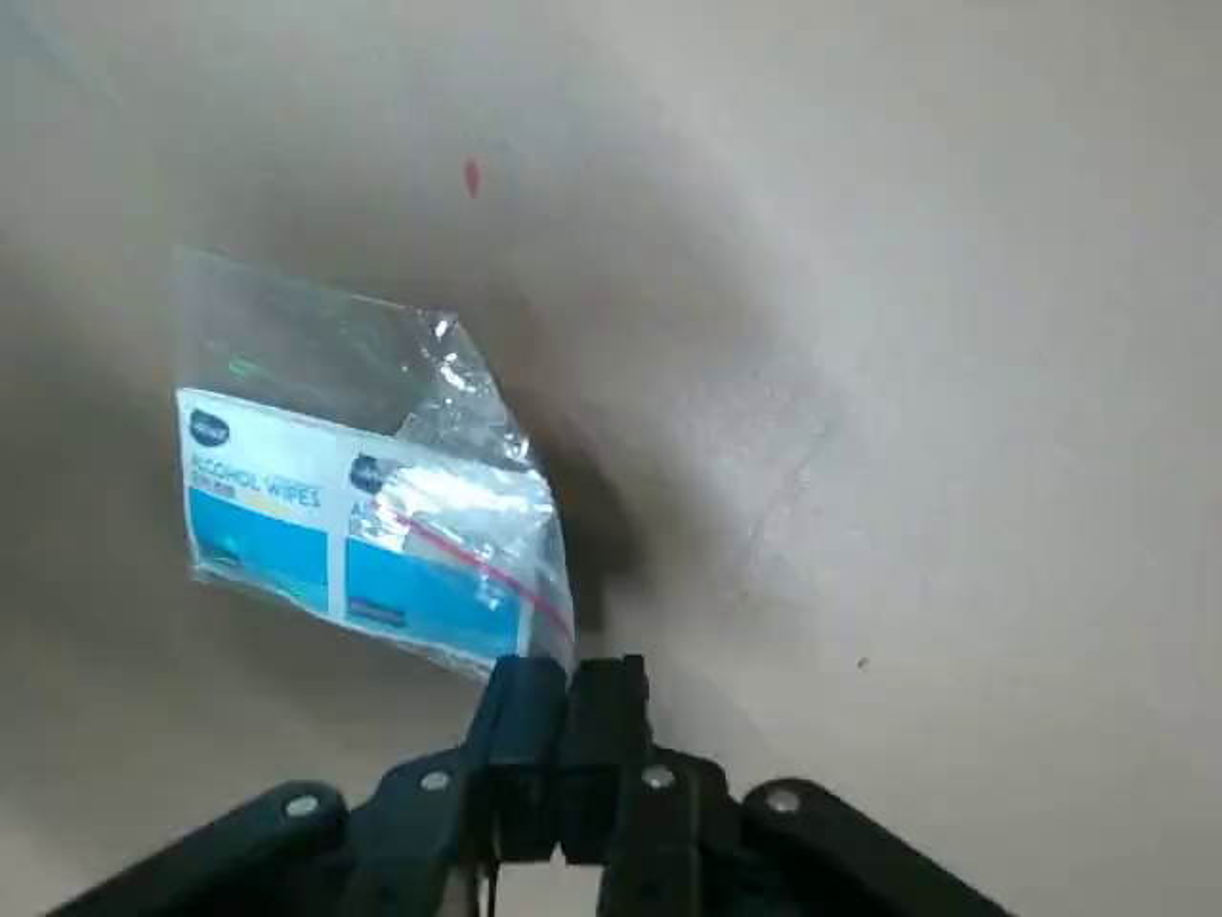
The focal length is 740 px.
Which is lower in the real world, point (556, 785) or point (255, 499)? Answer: It's point (255, 499).
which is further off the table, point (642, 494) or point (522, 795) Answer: It's point (522, 795).
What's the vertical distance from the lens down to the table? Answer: It's 18.6 centimeters up.
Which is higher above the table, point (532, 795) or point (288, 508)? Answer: It's point (532, 795).
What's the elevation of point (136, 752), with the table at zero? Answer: It's 0.0 centimeters up.
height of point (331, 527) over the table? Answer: Its height is 2.1 centimeters.
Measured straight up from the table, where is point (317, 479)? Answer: It's 1.9 centimeters up.
